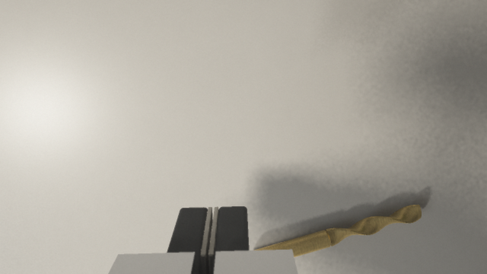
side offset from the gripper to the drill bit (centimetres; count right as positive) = 6.0
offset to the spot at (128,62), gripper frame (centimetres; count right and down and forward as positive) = (-4.3, -5.0, 6.3)
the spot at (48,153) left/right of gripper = left
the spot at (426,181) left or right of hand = right
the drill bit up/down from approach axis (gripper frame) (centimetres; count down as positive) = 3.3
